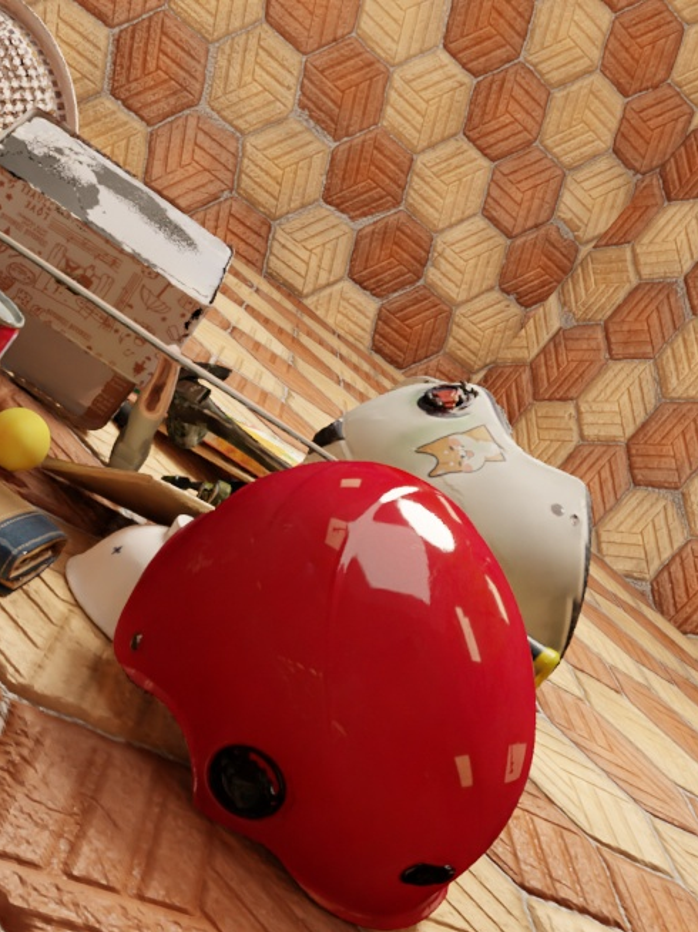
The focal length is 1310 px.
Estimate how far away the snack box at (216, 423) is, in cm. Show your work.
Edges: (179, 381), (282, 469)
Real span ≈ 12.0 cm
Span in pixels = √((282 − 179)² + (469 − 381)²) = 135 px
Depth = focal length × real span ÷ span in pixels = 1310 × 12.0 ÷ 135 = 116.4 cm
